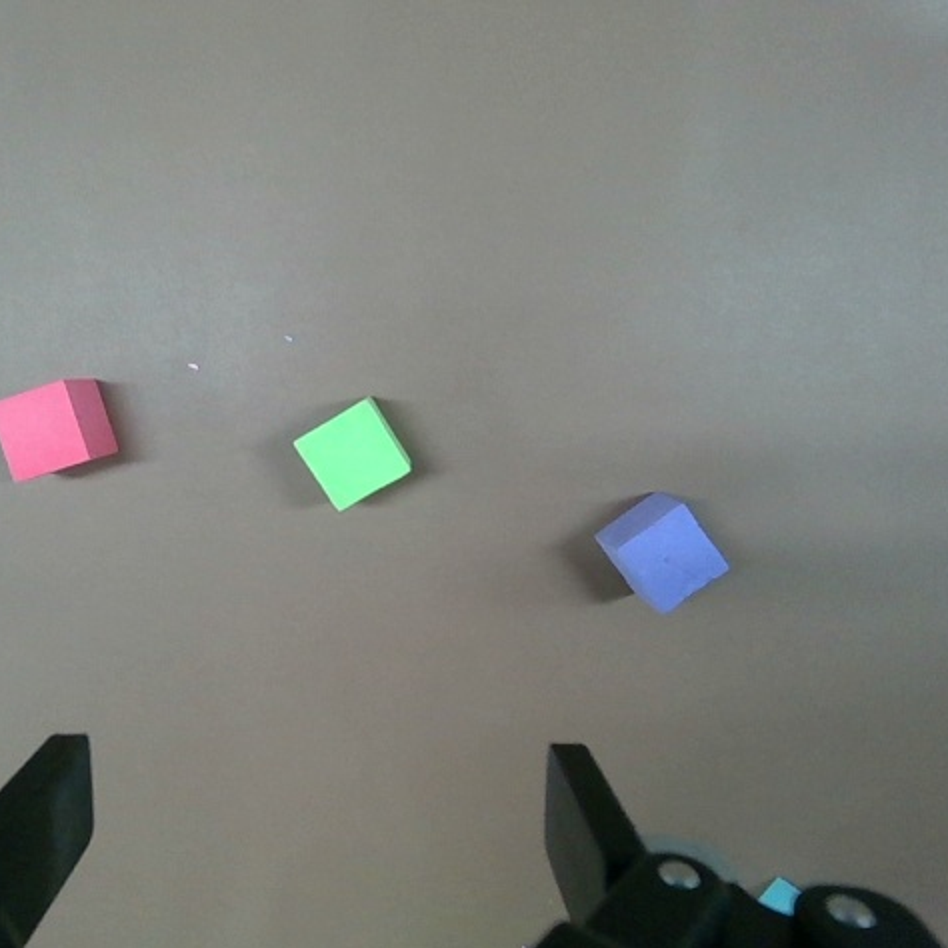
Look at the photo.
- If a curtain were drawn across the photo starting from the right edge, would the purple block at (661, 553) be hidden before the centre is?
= yes
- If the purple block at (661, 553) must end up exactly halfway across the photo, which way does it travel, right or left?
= left
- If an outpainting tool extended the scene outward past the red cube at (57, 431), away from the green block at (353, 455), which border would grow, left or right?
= left
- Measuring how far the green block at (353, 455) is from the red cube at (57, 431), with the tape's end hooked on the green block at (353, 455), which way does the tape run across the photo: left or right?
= left
